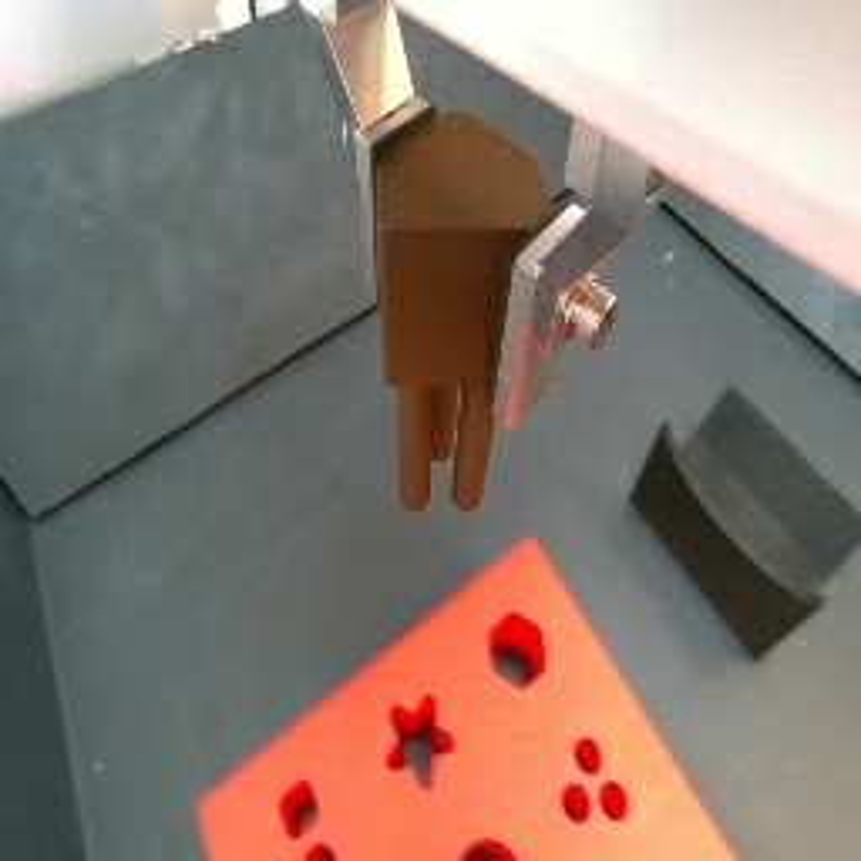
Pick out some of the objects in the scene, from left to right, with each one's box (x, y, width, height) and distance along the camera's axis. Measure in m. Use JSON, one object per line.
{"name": "red board with holes", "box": [198, 541, 535, 320], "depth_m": 0.295}
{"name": "black curved block", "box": [632, 390, 229, 266], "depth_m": 0.406}

